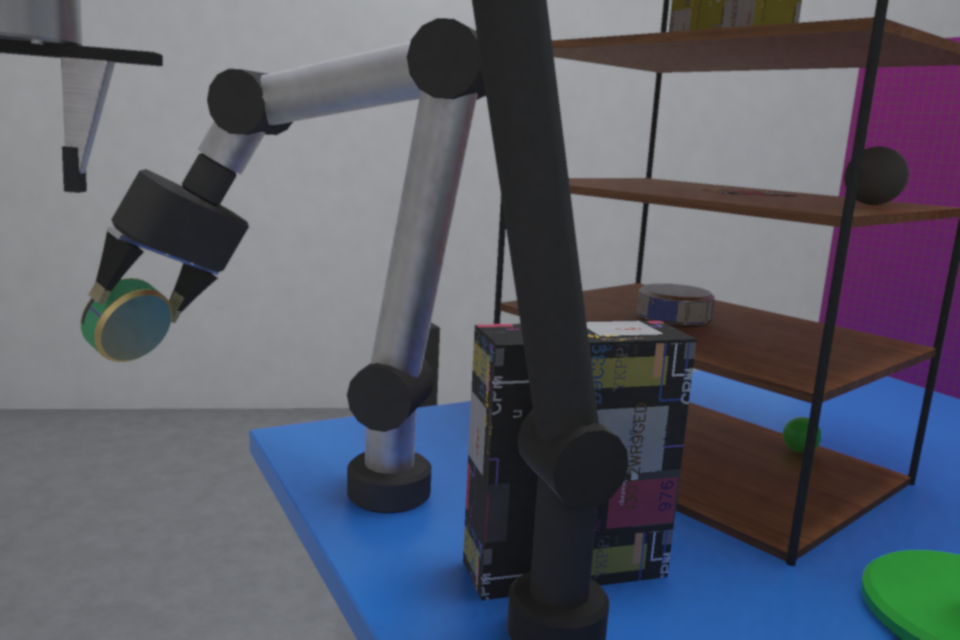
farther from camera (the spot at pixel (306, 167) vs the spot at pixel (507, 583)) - the spot at pixel (306, 167)
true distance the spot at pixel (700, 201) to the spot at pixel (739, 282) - 3.190 meters
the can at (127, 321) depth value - 0.778 meters
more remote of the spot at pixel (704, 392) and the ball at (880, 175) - the spot at pixel (704, 392)
